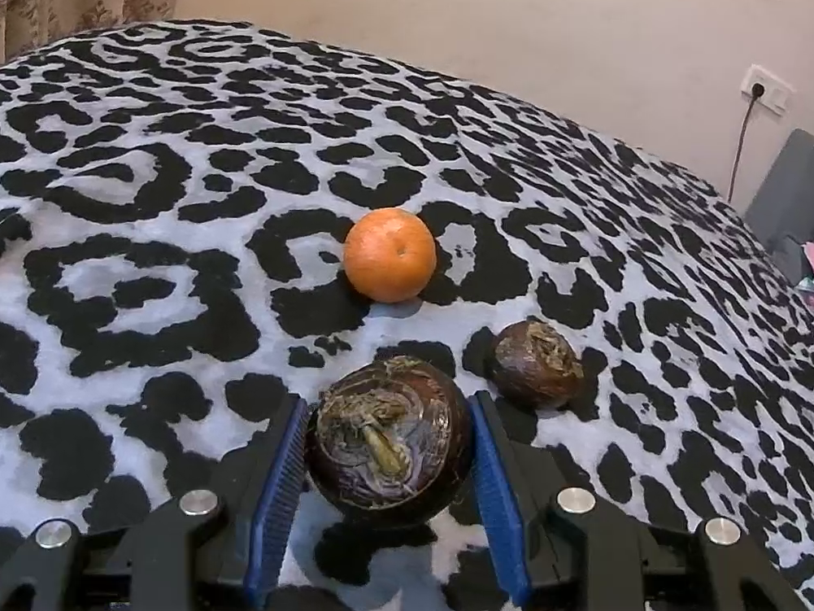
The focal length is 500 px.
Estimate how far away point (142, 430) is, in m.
0.140
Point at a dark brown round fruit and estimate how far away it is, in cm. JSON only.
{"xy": [389, 444], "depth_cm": 10.5}
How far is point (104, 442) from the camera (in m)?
0.132
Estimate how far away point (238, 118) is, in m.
0.298
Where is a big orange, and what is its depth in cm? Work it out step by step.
Position in the image: (389, 253)
Edge pixels: (389, 208), (389, 303)
Size in the image = 303 - 208 = 95 px
Physical size ≈ 4.0 cm
Distance = focal length · physical size / size in the image = 500 · 4.0 / 95 = 21.1 cm
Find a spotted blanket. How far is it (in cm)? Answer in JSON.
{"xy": [77, 275], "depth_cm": 17.2}
